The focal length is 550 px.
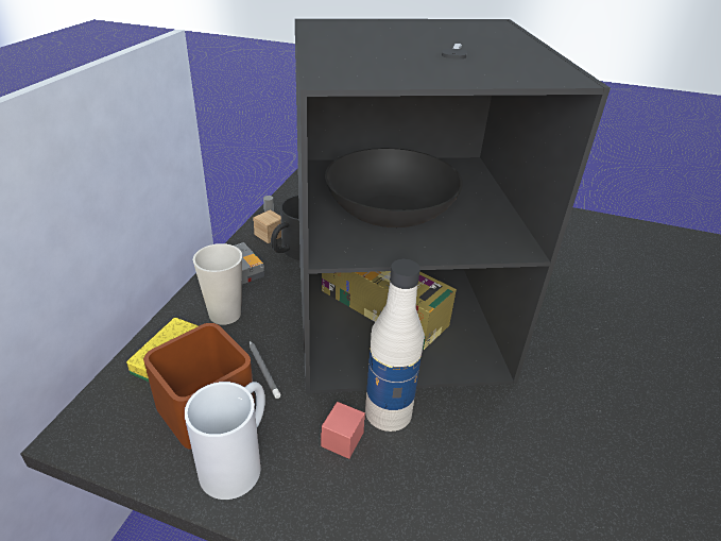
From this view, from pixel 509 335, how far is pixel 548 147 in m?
0.266

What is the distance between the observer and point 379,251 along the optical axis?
0.637 meters

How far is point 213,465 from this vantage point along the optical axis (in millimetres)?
560

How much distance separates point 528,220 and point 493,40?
0.715 ft

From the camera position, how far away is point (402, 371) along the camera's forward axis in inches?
24.43

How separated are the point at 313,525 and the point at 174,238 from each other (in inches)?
37.95

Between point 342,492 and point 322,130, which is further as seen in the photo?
point 322,130

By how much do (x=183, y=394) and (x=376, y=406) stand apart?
0.255 meters

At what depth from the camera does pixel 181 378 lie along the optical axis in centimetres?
70.6

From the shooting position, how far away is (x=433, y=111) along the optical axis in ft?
2.628

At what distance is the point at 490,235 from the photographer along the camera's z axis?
676mm

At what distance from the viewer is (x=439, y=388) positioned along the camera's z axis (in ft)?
2.441

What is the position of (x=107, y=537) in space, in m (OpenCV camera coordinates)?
(-0.652, 0.687, 1.388)

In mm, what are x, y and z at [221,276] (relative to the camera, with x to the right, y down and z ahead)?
(-195, 9, 758)

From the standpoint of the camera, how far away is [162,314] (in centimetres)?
83.4

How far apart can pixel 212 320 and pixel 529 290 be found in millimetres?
457

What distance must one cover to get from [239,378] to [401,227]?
26.8 cm

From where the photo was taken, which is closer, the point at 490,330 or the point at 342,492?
the point at 342,492

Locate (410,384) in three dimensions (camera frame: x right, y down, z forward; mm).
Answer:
(58, 132, 641)

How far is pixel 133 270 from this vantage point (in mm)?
1239
